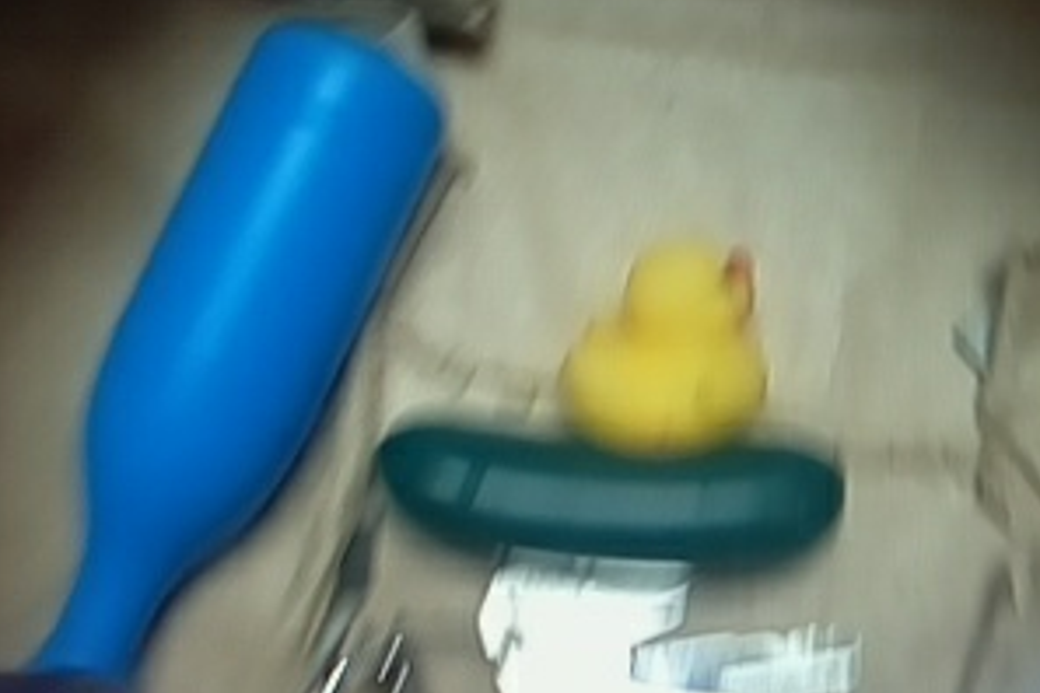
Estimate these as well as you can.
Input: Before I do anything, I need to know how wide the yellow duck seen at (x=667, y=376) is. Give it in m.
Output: Around 0.029 metres across.
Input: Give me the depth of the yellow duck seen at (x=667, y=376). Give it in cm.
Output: About 17.7 centimetres from the camera.
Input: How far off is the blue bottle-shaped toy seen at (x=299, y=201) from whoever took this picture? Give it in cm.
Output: Roughly 17.0 centimetres.
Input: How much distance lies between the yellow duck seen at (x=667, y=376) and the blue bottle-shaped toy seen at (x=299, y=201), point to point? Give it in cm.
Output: Roughly 6.1 centimetres in a straight line.
